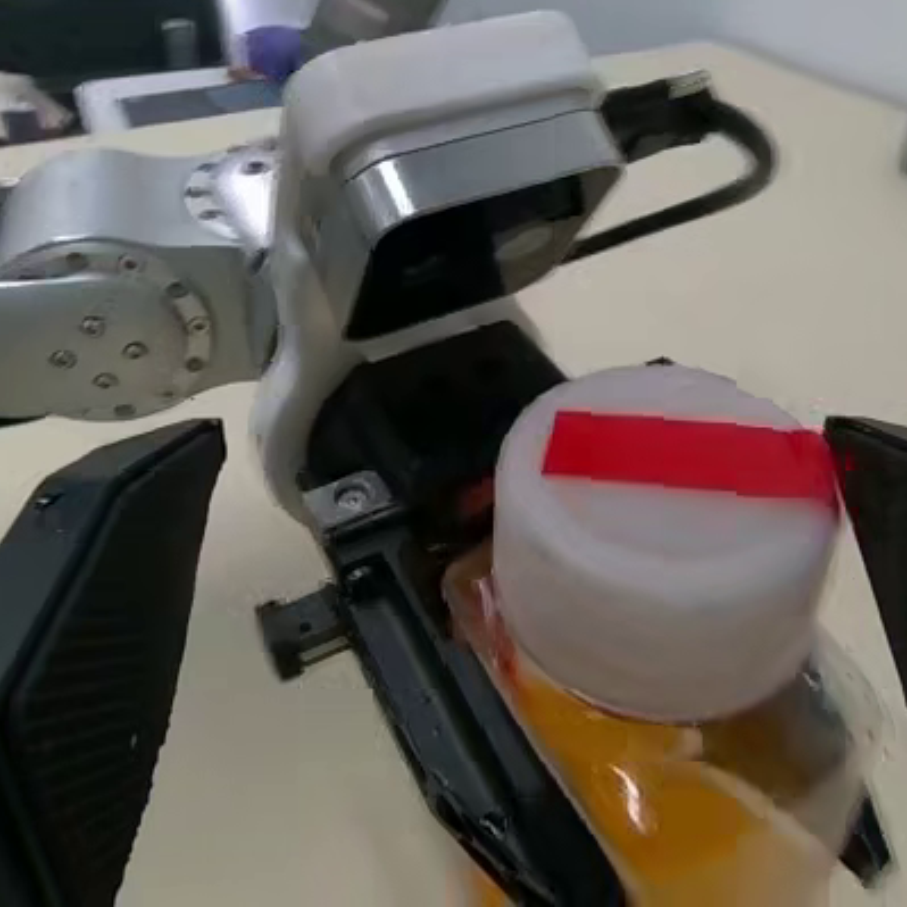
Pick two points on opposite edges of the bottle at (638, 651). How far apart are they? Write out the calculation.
Actual size ≈ 3.9 cm
Edge pixels: (493, 679), (815, 617)
Size in the image = √((815 − 493)² + (679 − 617)²) = 328 px
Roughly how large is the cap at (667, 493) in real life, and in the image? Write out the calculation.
Actual size ≈ 4.1 cm
Edge pixels: (624, 711), (693, 370)
Size in the image = √((693 − 624)² + (711 − 370)²) = 348 px
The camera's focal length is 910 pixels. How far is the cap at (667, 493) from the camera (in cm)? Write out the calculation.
Depth = focal length × actual size / size in the image = 910 × 4.1 / 348 = 10.7 cm
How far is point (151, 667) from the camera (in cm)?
7.8
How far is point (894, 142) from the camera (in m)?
0.66
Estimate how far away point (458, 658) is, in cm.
12.1
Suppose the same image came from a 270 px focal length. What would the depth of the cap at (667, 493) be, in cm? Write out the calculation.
Depth = focal length × actual size / size in the image = 270 × 4.1 / 348 = 3.2 cm
